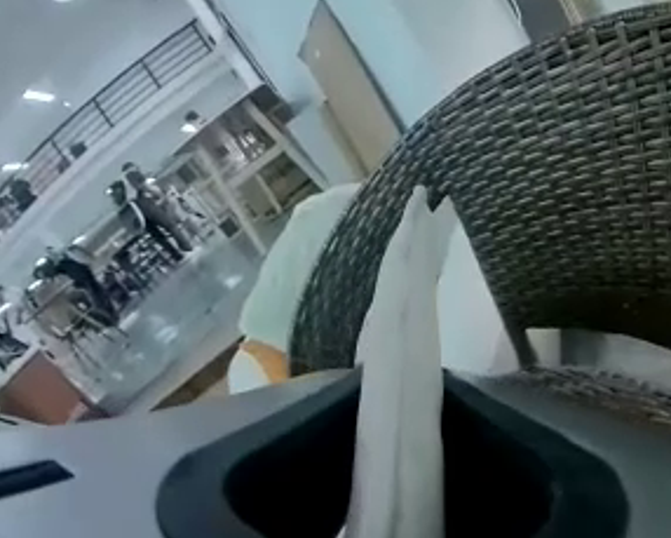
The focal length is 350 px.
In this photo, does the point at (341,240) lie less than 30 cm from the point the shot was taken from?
no
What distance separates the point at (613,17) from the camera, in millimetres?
about 144 mm
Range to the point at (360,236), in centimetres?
about 40.4 cm
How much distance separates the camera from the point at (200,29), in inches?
about 207.3 in
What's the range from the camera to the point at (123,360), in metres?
about 2.592 m
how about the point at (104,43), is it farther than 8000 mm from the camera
no
